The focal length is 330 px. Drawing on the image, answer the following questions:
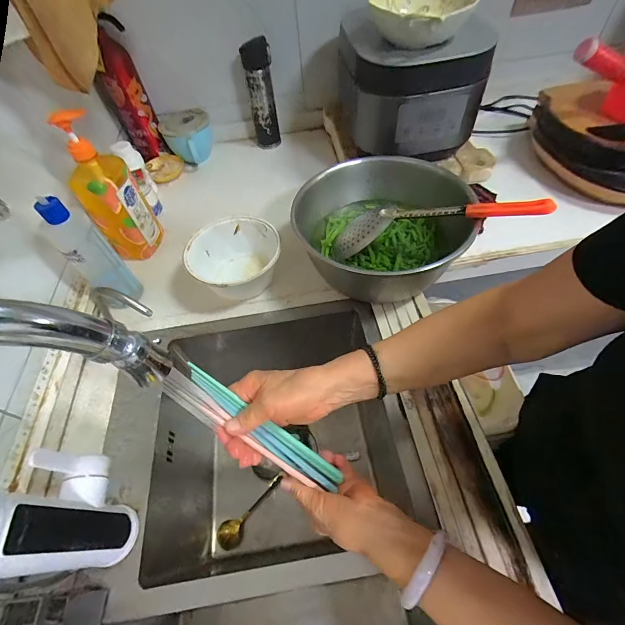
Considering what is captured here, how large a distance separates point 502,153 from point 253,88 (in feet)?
2.166

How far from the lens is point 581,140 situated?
64.2 centimetres

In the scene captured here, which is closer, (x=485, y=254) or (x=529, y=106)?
(x=485, y=254)

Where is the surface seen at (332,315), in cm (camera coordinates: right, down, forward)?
(3.4, 0.5, 55.5)

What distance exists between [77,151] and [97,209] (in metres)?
0.093

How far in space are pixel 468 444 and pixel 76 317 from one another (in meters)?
0.455

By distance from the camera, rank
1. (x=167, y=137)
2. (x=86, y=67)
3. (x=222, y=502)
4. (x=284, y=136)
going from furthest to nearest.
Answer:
1. (x=284, y=136)
2. (x=167, y=137)
3. (x=222, y=502)
4. (x=86, y=67)

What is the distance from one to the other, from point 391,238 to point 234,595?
22.00 inches

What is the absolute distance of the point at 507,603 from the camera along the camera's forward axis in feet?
0.825

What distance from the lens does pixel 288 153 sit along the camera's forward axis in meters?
0.856

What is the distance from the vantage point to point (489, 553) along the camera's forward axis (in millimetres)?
364

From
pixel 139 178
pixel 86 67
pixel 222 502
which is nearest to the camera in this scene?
pixel 86 67

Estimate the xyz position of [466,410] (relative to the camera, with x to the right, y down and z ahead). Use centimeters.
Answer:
(21.6, 13.6, 45.5)

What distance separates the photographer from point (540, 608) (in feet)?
0.816

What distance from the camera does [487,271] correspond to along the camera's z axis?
62.7 centimetres

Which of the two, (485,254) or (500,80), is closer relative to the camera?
(485,254)

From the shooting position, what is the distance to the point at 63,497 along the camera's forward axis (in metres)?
0.342

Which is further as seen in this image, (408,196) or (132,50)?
(132,50)

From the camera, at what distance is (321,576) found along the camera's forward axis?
0.364m

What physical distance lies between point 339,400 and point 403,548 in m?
0.144

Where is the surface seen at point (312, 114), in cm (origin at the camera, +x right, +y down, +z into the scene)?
(-0.1, -52.3, 86.1)

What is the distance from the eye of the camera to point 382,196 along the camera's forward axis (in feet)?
2.100

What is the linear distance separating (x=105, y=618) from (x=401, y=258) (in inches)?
24.50
